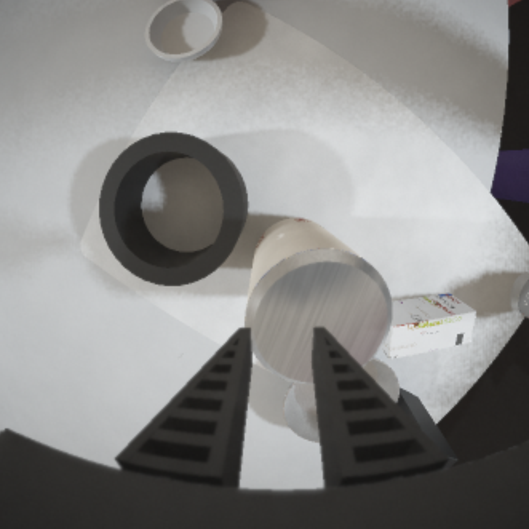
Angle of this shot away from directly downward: 15°
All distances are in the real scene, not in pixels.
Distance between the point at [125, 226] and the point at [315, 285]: 15 centimetres
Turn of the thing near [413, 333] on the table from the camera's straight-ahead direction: 84°
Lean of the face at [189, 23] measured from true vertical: 90°
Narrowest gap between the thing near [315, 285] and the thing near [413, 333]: 5 centimetres
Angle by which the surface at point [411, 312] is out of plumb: 0°
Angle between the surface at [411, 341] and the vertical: 90°
